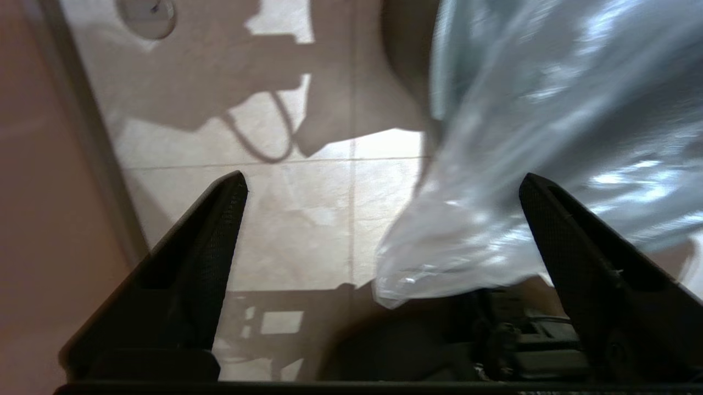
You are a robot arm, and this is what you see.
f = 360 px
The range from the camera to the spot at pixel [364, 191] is 51.8 cm.
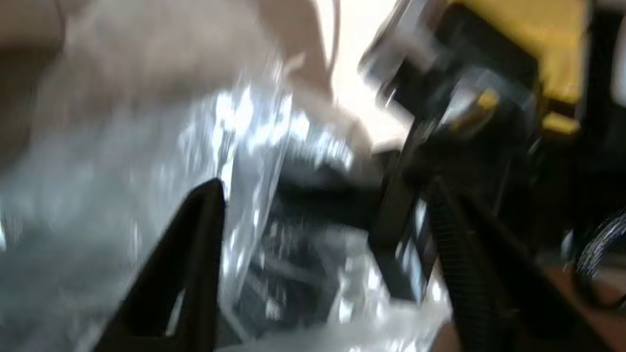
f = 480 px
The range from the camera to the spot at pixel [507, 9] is 69.0 cm.
